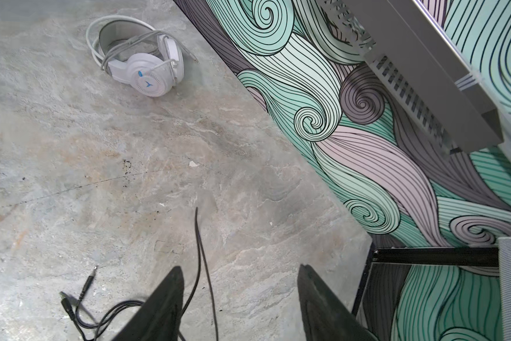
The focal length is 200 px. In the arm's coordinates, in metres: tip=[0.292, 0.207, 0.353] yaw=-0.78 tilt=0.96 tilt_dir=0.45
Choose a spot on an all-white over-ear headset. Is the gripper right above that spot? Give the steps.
All-white over-ear headset: pixel (152, 74)
Spot straight below the gripper: (163, 261)
Offset right in the image ≈ -0.079 m
Offset up in the image ≈ 0.348 m
Image right, in the arm's axes = (cos(yaw), sin(yaw)) = (cos(-0.78), sin(-0.78)) = (0.711, -0.703)
Image up, in the arm's axes = (-sin(yaw), cos(yaw)) = (0.703, 0.711)
Move = offset right × image right + offset up × image up = -0.079 × (0.711, -0.703) + 0.348 × (0.703, 0.711) = (0.188, 0.303) m
Goal = tip + move = (0.292, 0.207) + (0.188, 0.303) = (0.480, 0.510) m
Distance to move = √(0.188² + 0.303²) = 0.357 m
Lined up (within 0.02 m)? 0.357 ≥ 0.02, so no
